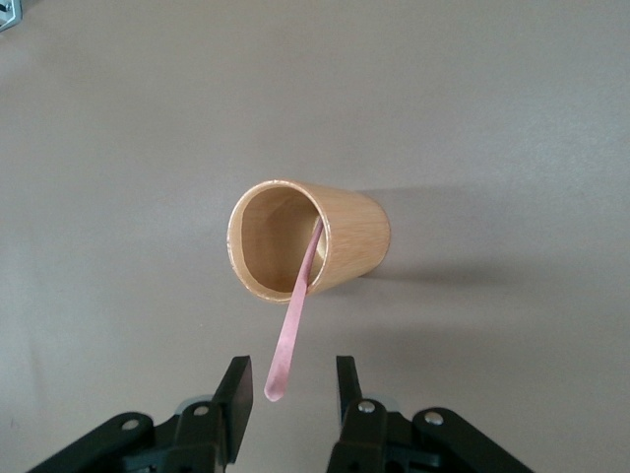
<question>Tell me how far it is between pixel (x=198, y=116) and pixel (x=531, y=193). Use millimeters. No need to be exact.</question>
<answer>347 mm</answer>
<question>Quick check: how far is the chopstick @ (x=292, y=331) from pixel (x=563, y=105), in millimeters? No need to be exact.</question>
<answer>254 mm</answer>
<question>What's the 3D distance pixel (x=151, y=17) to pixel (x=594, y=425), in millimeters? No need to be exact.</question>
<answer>599 mm</answer>
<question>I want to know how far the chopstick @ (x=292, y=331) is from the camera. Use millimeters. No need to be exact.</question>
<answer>200 mm</answer>
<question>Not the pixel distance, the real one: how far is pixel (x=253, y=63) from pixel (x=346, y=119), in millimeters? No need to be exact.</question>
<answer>125 mm</answer>
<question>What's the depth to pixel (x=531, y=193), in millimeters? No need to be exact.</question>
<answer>290 mm</answer>
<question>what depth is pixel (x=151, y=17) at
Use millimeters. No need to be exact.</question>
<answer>454 mm</answer>
